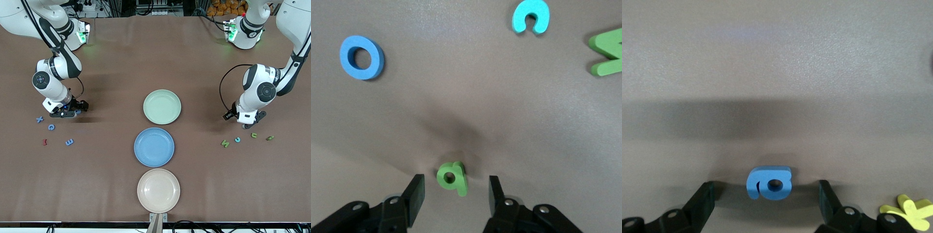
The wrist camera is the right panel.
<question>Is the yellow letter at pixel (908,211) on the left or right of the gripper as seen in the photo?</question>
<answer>right</answer>
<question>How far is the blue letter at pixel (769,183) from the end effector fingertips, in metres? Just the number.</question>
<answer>0.031</answer>
